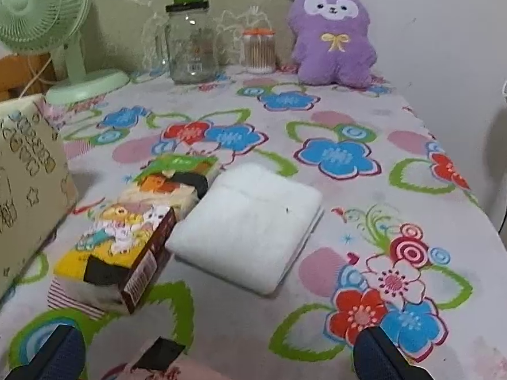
**Suppose the lens is sharp at the distance of the yellow tissue pack. Is the purple plush blurry from being in front of the focus or behind the focus?
[A] in front of the focus
[B] behind the focus**
B

**Suppose I mirror this picture across its horizontal axis. Would the green fan then appear on the left or right?
[A] right
[B] left**
B

**If rows were numbered upward starting from the bottom edge, which of the green fan or the yellow tissue pack would be in a lower-numbered row?
[A] the yellow tissue pack
[B] the green fan**
A

**If a tape measure were stretched from the green fan to the yellow tissue pack, which way would it unroll in the image, right or left?
[A] right
[B] left**
A

**Someone told to hand over the right one of the purple plush and the yellow tissue pack, as seen in this photo, gives the purple plush. Was that wrong?
[A] no
[B] yes**
A

**Which direction, left or right, would you tug the purple plush to get it nearer the middle of the image?
[A] left
[B] right**
A

